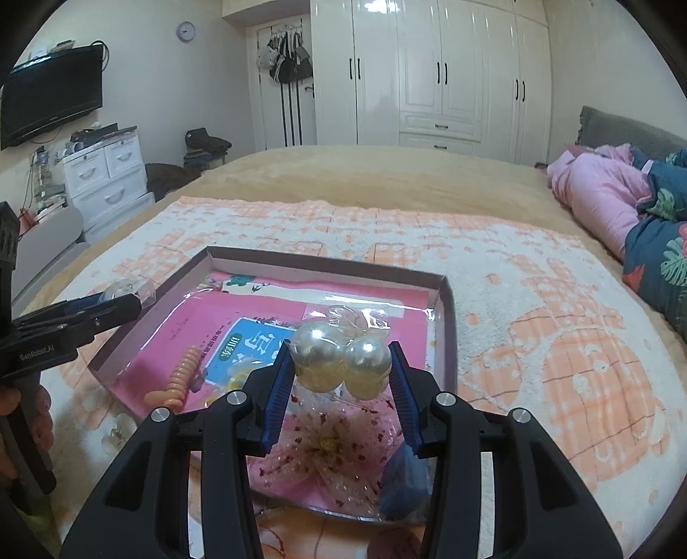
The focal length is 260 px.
<question>Please determine how far apart pixel column 314, row 60 and pixel column 191, row 92 are.
A. 68.5 centimetres B. 208.4 centimetres C. 119.5 centimetres D. 39.3 centimetres</question>
<answer>C</answer>
<question>Taking depth into account, what's the distance between pixel column 152, row 298 and pixel column 294, row 416?
A. 51.6 centimetres B. 13.6 centimetres C. 26.4 centimetres D. 100.7 centimetres</question>
<answer>B</answer>
<question>What's the camera's distance to pixel column 294, row 416?
A. 37.5 centimetres B. 24.1 centimetres C. 15.5 centimetres</question>
<answer>C</answer>
